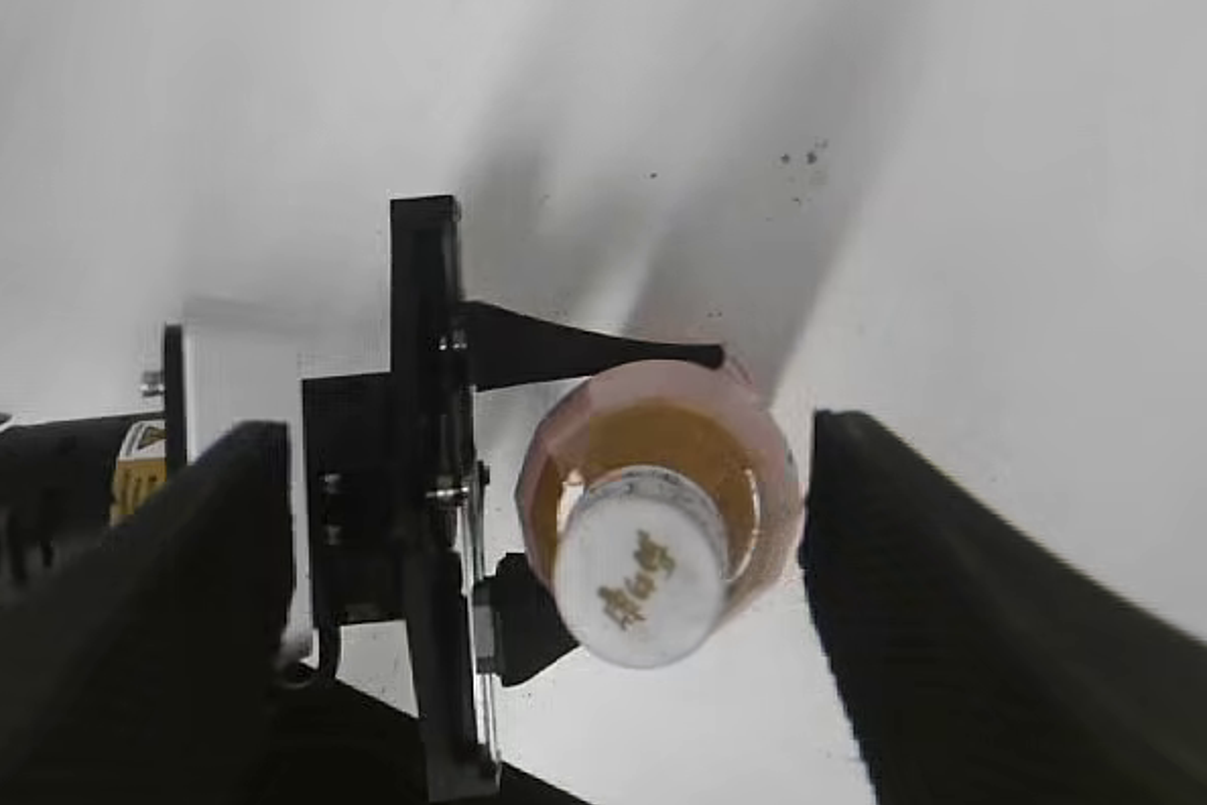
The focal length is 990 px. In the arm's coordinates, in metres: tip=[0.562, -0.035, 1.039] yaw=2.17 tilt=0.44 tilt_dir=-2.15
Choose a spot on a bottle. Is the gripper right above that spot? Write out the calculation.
Bottle: at (659, 492)
Spot straight below the gripper: (625, 383)
Gap right in the picture ≈ 0.010 m
Gap up in the picture ≈ -0.012 m
Picture right, in the arm's axes = (cos(yaw), sin(yaw)) = (cos(2.17), sin(2.17)) = (-0.564, 0.826)
Picture up, in the arm's axes = (-sin(yaw), cos(yaw)) = (-0.826, -0.564)
Move = gap right × picture right + gap up × picture up = 0.010 × (-0.564, 0.826) + (-0.012) × (-0.826, -0.564) = (0.004, 0.015) m
Goal = tip + move = (0.562, -0.035) + (0.004, 0.015) = (0.566, -0.020) m
Length of the move = √(0.004² + 0.015²) = 0.016 m
Lined up (within 0.02 m)? 0.016 < 0.02, so yes
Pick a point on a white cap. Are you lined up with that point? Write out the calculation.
White cap: at (641, 568)
Spot straight below the gripper: (625, 383)
Gap right in the picture ≈ 0.008 m
Gap up in the picture ≈ -0.024 m
Picture right, in the arm's axes = (cos(yaw), sin(yaw)) = (cos(2.17), sin(2.17)) = (-0.564, 0.826)
Picture up, in the arm's axes = (-sin(yaw), cos(yaw)) = (-0.826, -0.564)
Move = gap right × picture right + gap up × picture up = 0.008 × (-0.564, 0.826) + (-0.024) × (-0.826, -0.564) = (0.015, 0.020) m
Goal = tip + move = (0.562, -0.035) + (0.015, 0.020) = (0.577, -0.015) m
Length of the move = √(0.015² + 0.020²) = 0.025 m
Lined up (within 0.02 m)? 0.025 ≥ 0.02, so no
